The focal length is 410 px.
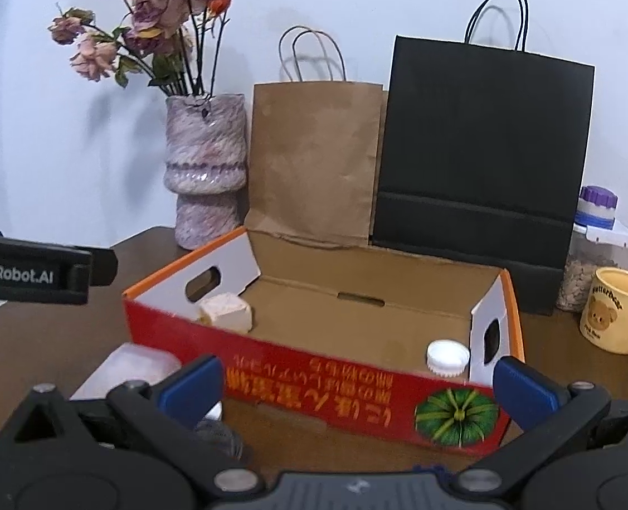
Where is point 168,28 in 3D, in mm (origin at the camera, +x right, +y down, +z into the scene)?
(-203, -300, 470)

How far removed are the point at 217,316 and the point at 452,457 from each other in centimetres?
25.3

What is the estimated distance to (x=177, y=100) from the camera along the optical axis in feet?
1.841

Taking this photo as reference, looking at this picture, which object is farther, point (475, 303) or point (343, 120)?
point (343, 120)

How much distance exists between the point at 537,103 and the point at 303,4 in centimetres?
39.7

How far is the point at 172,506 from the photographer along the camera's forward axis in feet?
0.159

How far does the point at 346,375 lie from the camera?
28.1 centimetres

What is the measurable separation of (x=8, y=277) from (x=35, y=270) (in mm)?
11

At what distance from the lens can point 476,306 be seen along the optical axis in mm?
465

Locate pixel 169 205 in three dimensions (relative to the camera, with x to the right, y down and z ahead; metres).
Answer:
(-0.291, -0.097, 0.792)

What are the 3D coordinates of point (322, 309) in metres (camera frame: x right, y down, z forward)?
(0.010, 0.065, 0.495)

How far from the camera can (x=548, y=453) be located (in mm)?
58

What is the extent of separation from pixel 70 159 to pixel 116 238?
235mm

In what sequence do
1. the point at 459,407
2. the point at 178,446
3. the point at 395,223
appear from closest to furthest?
the point at 178,446, the point at 459,407, the point at 395,223

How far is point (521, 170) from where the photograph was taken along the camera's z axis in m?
0.453

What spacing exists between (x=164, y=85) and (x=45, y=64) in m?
0.557

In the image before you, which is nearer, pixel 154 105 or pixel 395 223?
pixel 395 223

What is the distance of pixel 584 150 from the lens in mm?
413

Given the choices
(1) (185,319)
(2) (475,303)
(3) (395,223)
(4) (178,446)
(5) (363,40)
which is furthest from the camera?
(5) (363,40)

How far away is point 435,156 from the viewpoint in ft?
1.604

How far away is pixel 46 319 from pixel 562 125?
67.3 centimetres

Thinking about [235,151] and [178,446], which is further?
[235,151]

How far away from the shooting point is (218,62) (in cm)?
66.1
